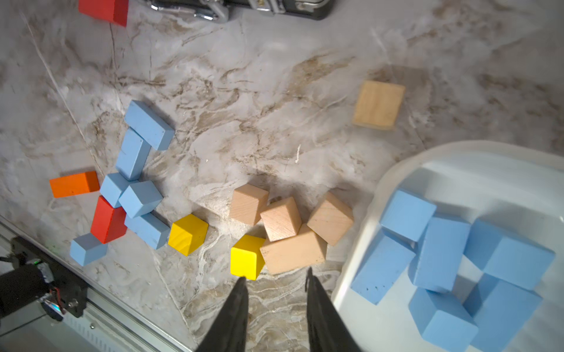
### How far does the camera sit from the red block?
26.1 cm

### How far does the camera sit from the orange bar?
29.4 cm

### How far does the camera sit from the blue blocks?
16.0 cm

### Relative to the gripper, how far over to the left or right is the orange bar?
Left 30.4 cm

